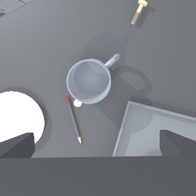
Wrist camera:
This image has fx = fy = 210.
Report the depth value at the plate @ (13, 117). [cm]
about 50.0 cm
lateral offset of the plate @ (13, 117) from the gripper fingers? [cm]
left by 21.8 cm
